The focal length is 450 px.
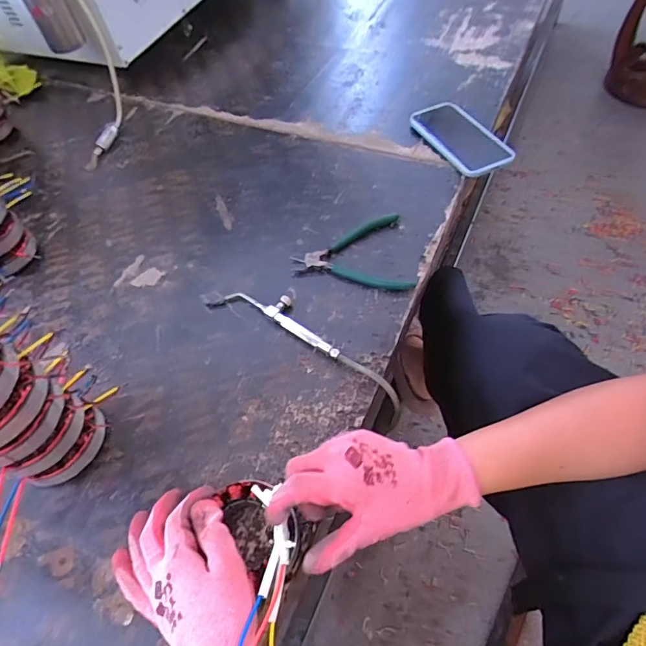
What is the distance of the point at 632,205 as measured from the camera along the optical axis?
1288 millimetres

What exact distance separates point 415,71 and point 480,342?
0.559 meters

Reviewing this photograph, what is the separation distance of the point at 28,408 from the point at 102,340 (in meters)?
0.182

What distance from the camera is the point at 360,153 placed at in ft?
2.217

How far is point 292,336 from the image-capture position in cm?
50.5

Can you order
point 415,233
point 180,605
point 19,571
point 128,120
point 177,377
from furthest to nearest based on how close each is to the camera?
1. point 128,120
2. point 415,233
3. point 177,377
4. point 19,571
5. point 180,605

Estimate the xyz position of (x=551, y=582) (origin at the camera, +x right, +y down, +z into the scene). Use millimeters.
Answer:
(233, 264, 461)

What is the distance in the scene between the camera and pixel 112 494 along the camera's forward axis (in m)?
0.425

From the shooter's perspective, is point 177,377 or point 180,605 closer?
point 180,605

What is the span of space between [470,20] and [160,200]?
685 mm

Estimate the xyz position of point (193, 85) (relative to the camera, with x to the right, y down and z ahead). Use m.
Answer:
(-0.234, -0.430, 0.820)

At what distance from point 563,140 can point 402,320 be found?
4.163ft

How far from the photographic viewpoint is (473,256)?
123.3 cm

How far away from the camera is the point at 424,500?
334mm

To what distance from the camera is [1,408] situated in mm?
337

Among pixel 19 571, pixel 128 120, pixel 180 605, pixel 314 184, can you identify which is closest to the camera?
pixel 180 605

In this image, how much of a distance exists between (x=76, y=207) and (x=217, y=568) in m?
0.568

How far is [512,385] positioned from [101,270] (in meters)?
0.517

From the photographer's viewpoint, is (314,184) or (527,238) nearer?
(314,184)

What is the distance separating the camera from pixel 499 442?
36.4 cm

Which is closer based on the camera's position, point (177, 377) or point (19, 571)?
point (19, 571)

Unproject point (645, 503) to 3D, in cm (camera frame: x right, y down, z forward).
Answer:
(29.9, 16.7, 41.9)

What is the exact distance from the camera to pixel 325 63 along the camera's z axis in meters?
0.856
